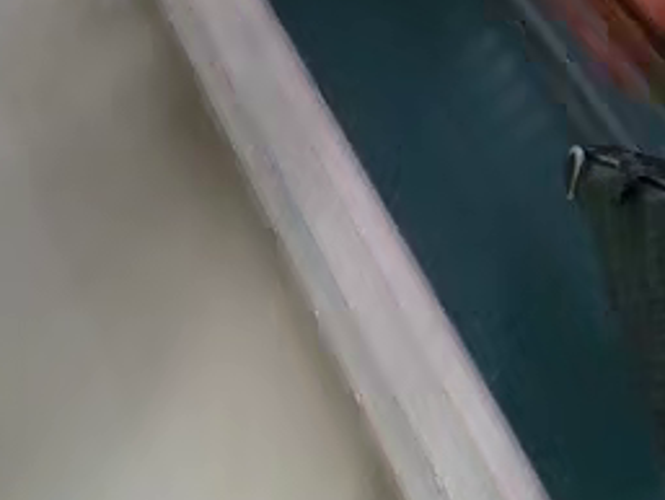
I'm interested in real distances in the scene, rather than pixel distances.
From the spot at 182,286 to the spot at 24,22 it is 3.5 in.
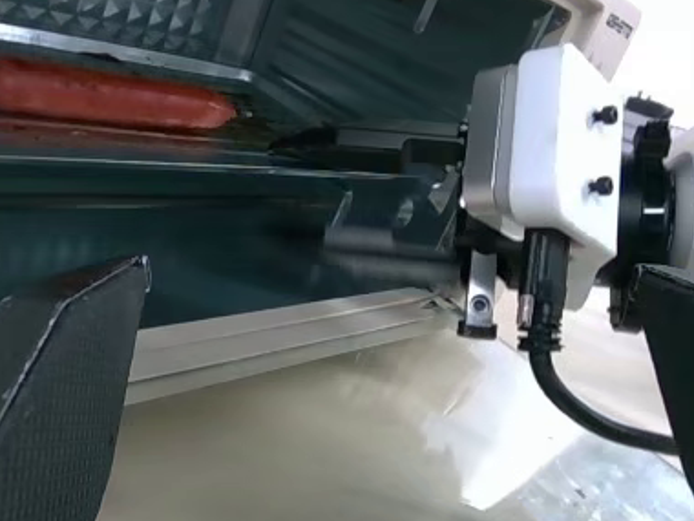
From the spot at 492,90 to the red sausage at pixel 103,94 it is 7.3 in.
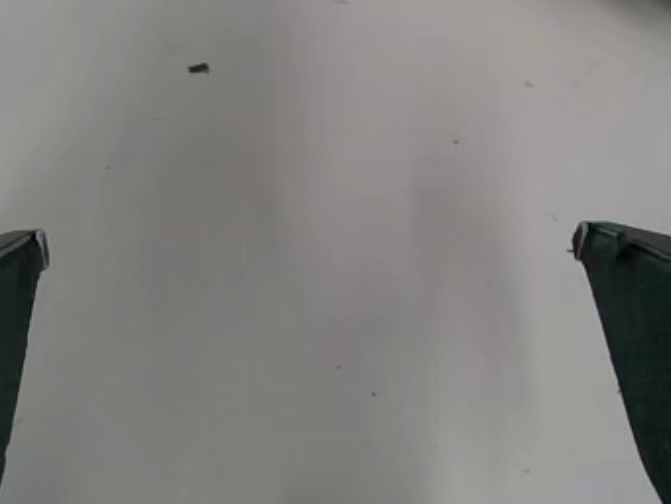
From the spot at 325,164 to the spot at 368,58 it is 1.3 in.
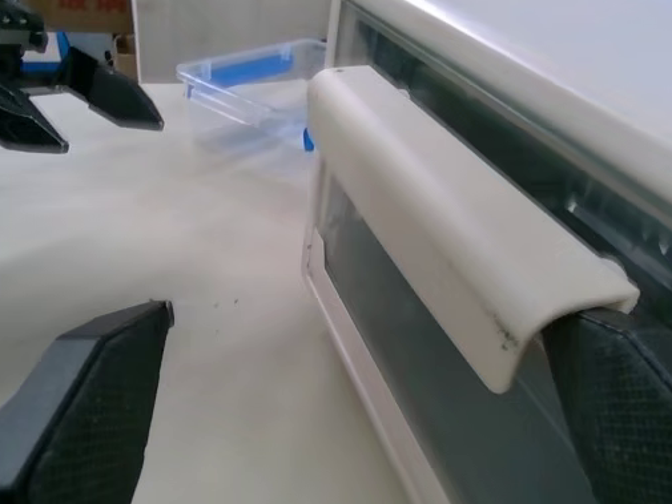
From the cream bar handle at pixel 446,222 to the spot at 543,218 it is 0.7 in.
